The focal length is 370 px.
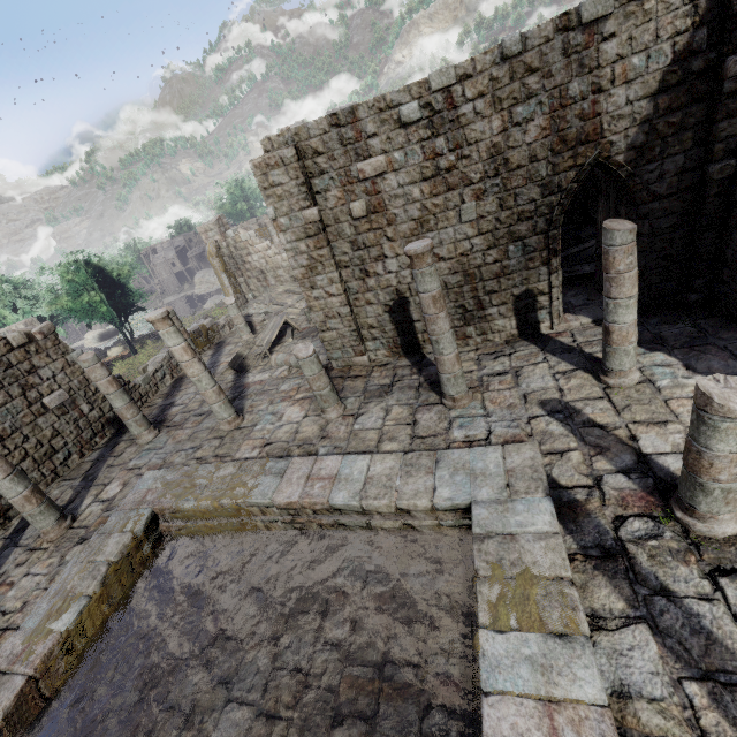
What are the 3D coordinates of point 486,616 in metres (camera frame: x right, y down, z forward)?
(1.50, 3.16, 4.70)

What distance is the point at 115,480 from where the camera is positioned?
35.6ft

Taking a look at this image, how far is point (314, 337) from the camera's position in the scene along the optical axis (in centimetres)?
1577

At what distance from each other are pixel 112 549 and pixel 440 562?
7.05 metres

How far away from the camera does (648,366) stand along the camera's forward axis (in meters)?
8.03

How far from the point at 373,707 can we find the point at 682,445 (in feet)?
20.5

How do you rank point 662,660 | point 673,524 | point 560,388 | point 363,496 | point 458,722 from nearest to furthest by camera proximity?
point 662,660 < point 458,722 < point 673,524 < point 363,496 < point 560,388

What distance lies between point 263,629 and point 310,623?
0.84 meters

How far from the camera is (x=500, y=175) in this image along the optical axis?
886cm

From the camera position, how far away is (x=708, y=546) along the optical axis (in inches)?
192

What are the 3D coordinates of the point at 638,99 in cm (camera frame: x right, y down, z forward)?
(558, -556, 761)

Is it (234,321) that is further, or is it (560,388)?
(234,321)

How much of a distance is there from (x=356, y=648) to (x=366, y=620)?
1.31ft

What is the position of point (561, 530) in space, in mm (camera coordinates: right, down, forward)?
(2957, 2480, 5648)

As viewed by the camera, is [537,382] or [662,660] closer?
[662,660]

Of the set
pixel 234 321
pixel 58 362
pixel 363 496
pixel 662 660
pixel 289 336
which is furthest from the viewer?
pixel 234 321

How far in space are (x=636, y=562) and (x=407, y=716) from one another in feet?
11.8

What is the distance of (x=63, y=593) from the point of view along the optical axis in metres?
7.44

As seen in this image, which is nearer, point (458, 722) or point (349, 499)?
point (458, 722)

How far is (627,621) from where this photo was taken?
14.6 ft

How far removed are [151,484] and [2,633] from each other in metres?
3.64

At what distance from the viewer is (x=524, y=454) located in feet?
21.9

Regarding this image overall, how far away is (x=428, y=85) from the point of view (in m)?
8.23
